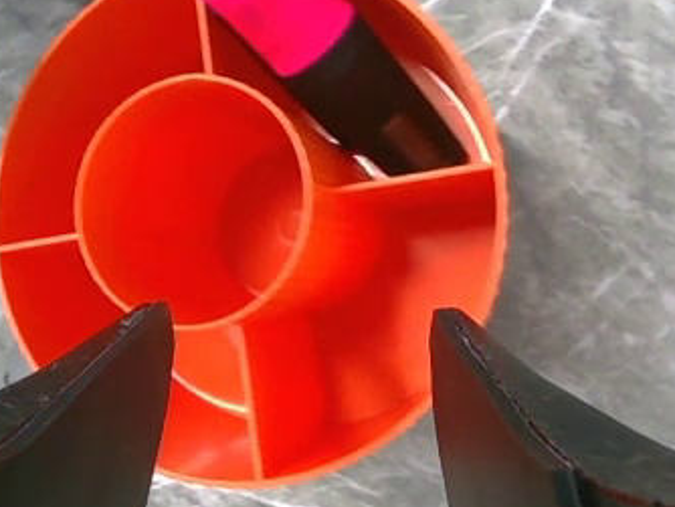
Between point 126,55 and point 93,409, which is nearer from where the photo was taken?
point 93,409

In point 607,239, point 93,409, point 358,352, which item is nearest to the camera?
point 93,409

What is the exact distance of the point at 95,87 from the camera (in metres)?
0.249

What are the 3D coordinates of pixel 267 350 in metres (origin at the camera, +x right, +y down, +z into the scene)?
(-0.020, 0.027, 0.226)

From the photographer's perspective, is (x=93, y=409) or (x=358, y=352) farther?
(x=358, y=352)

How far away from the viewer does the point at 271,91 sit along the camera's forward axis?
22.6 centimetres

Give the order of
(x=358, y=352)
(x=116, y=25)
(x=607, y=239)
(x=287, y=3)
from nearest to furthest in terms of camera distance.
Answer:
1. (x=287, y=3)
2. (x=116, y=25)
3. (x=358, y=352)
4. (x=607, y=239)

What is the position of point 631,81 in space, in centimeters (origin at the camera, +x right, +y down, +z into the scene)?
(10.5, -6.1, 28.2)

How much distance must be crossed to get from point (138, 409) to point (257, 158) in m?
0.163

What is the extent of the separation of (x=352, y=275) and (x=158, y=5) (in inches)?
3.93

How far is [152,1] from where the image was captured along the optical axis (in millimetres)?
231

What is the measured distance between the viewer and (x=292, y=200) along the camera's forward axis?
284 mm

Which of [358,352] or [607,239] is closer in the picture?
[358,352]

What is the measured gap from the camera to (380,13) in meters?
0.217

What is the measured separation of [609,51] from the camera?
28.4cm

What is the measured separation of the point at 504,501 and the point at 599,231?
0.212 meters

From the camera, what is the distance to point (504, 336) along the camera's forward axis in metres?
0.290

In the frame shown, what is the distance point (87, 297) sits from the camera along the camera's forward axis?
258mm

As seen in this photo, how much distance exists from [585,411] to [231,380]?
185 millimetres

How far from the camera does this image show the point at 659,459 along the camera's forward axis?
80 millimetres

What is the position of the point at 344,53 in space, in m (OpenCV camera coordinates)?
(0.002, -0.054, 0.212)

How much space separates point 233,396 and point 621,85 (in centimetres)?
17.4

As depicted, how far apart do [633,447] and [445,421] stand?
0.160 feet
